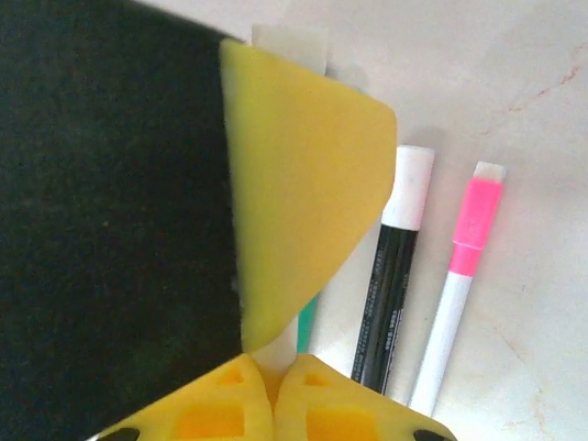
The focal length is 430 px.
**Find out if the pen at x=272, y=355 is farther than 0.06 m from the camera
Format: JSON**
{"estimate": true}

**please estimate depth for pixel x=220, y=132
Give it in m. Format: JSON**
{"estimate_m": 0.045}

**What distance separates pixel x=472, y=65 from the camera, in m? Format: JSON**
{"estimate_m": 0.166}

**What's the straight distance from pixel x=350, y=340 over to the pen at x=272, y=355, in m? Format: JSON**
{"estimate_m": 0.116}

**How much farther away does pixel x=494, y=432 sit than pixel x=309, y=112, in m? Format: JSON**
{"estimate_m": 0.113}

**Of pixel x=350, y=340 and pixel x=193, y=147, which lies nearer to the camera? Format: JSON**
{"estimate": "pixel x=193, y=147"}

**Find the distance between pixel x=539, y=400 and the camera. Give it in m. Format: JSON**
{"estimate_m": 0.159}

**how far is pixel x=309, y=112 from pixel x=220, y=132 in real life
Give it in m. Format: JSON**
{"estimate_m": 0.013}

